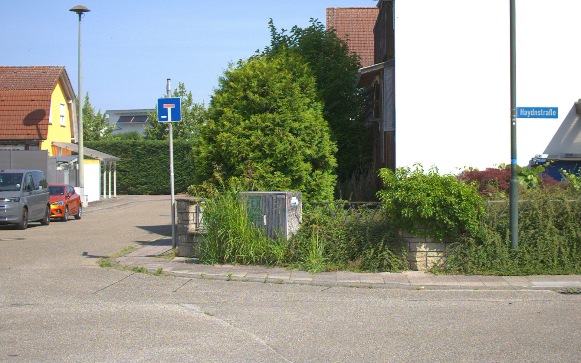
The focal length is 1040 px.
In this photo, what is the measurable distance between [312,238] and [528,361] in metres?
7.73

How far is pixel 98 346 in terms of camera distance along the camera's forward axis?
862 cm

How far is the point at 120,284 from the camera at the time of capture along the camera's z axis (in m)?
13.8

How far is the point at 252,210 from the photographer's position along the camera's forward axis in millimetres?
16201

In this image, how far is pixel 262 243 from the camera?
1592cm

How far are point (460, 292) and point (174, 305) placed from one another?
355 centimetres

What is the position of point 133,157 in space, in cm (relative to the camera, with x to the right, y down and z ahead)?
(-1190, -157, 7963)

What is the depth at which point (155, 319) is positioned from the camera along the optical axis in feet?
33.5

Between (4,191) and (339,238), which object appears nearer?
(339,238)

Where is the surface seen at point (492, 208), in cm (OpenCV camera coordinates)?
(280, 42, 1428)

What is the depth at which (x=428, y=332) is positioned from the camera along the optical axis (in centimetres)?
944

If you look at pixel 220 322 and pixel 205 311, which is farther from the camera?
pixel 205 311

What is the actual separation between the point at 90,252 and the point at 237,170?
3.45m

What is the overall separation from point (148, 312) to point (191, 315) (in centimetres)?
48

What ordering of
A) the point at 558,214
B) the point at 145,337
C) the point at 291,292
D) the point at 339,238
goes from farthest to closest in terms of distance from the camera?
the point at 339,238 → the point at 558,214 → the point at 291,292 → the point at 145,337

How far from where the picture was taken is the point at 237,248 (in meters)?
16.1

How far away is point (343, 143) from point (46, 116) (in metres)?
42.4

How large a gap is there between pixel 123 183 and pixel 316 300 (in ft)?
228

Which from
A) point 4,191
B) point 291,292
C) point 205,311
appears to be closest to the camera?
point 205,311

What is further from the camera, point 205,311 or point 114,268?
point 114,268

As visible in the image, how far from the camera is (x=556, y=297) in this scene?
11976 millimetres

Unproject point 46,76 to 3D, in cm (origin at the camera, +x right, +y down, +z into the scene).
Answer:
(-1502, -623, 6427)

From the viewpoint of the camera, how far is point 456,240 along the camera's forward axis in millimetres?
14092
